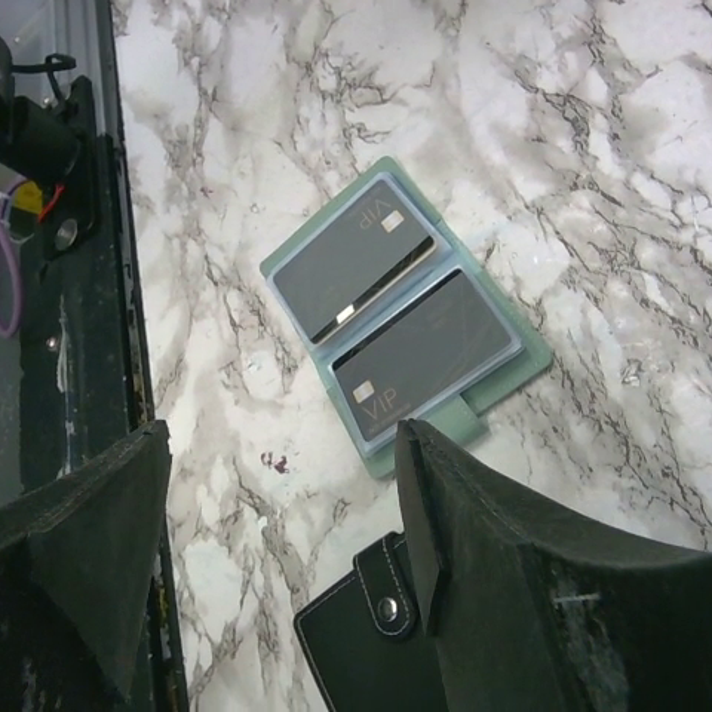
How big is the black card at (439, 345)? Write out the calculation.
True size ≈ 8.5 cm
Edges: (351, 411), (490, 307)
Size in pixels = √((490 - 351)² + (411 - 307)²) = 174 px
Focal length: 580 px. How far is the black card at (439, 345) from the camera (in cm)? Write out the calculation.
Depth = focal length · true size / size in pixels = 580 · 8.5 / 174 = 28.3 cm
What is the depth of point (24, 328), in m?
0.521
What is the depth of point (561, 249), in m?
0.276
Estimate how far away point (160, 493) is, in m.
0.140
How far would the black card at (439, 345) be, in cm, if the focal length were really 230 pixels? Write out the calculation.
Depth = focal length · true size / size in pixels = 230 · 8.5 / 174 = 11.2 cm
